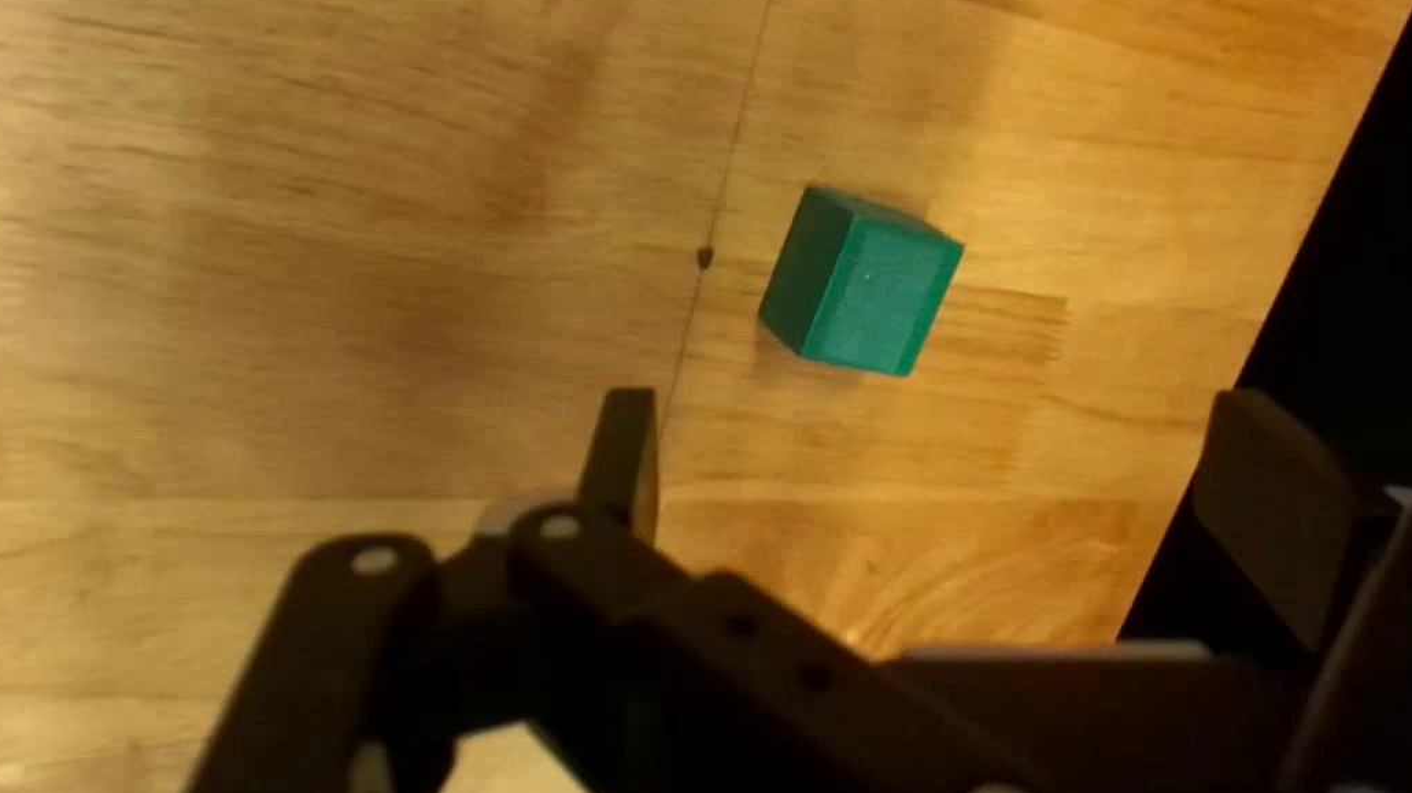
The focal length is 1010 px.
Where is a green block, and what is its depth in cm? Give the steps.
Pixel: (865, 280)
Edge pixels: (777, 257), (935, 316)
Apparent size = sqrt((935 - 777)**2 + (316 - 257)**2) = 169 px
Actual size ~ 5.3 cm
Depth = focal length * actual size / apparent size = 1010 * 5.3 / 169 = 31.7 cm
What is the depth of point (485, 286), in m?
0.284
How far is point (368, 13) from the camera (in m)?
0.244
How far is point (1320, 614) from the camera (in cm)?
12.9
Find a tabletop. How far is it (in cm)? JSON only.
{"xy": [351, 156], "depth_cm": 25.6}
